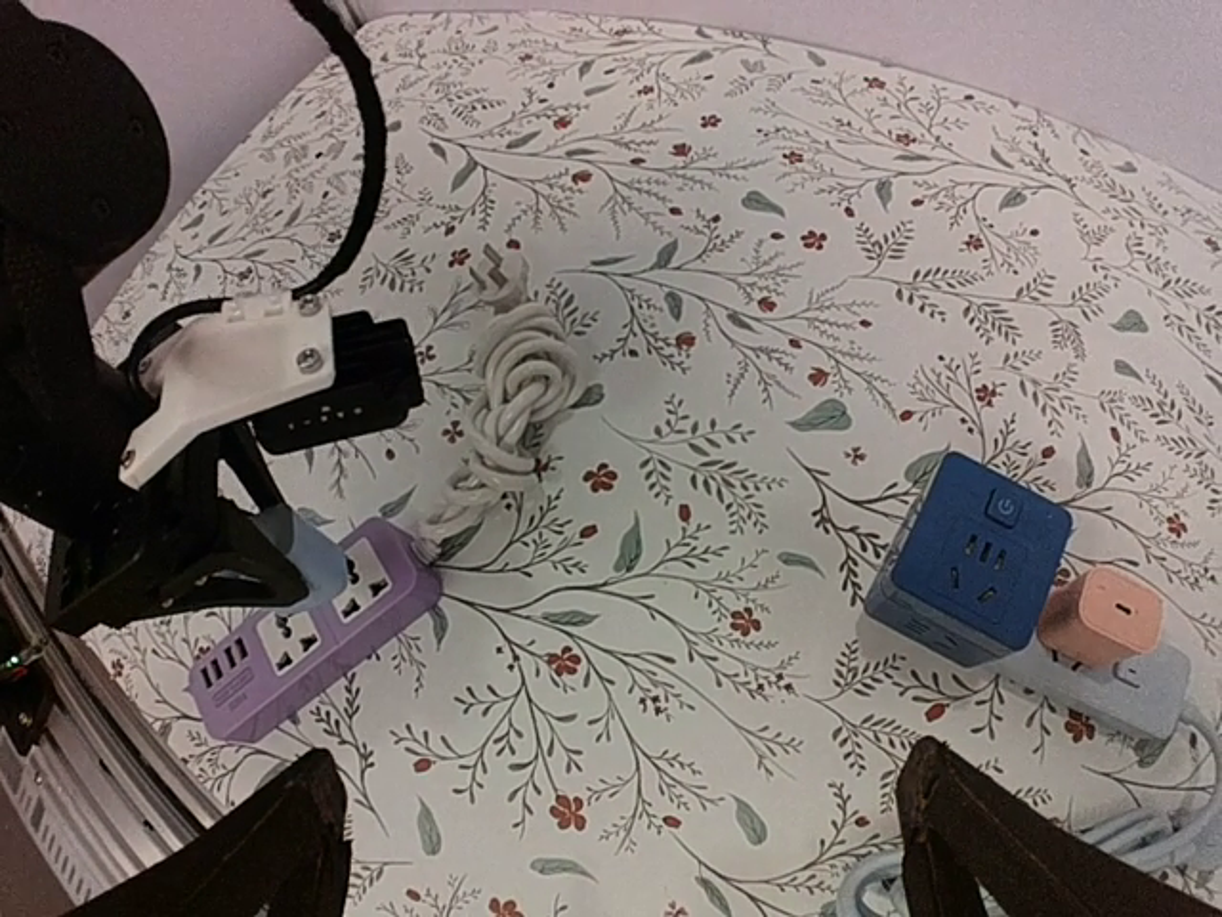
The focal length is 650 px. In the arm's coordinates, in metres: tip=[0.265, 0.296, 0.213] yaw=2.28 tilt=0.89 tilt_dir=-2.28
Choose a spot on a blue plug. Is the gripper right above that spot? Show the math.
Blue plug: pixel (965, 577)
Where the gripper would land: (702, 760)
Gap right in the picture ~ 0.102 m
Gap up in the picture ~ 0.055 m
Picture right, in the arm's axes = (cos(yaw), sin(yaw)) = (cos(2.28), sin(2.28)) = (-0.651, 0.759)
Picture up, in the arm's axes = (-sin(yaw), cos(yaw)) = (-0.759, -0.651)
Move = gap right * picture right + gap up * picture up = 0.102 * (-0.651, 0.759) + 0.055 * (-0.759, -0.651) = (-0.108, 0.042) m
New position = tip + move = (0.265, 0.296) + (-0.108, 0.042) = (0.157, 0.338) m
Distance to move = sqrt((-0.108)**2 + 0.042**2) = 0.116 m
Lined up (within 0.02 m)? 0.116 >= 0.02, so no
